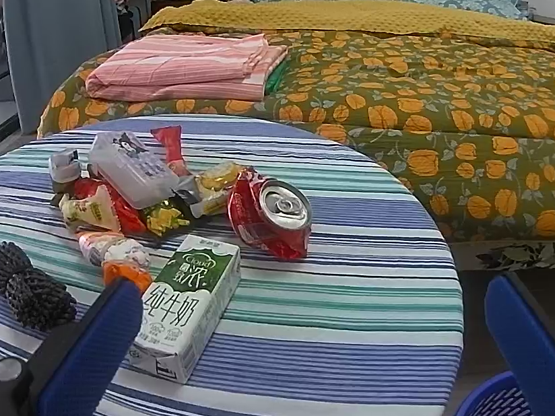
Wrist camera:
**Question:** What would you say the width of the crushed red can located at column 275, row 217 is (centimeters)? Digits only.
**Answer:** 8.3

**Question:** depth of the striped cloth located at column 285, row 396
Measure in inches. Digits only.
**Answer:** 9.8

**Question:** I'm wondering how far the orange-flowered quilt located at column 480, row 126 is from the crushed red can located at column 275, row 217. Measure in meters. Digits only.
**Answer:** 0.464

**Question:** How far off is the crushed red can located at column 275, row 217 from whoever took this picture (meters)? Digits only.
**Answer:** 0.348

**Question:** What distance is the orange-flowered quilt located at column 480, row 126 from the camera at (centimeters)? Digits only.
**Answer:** 66.6

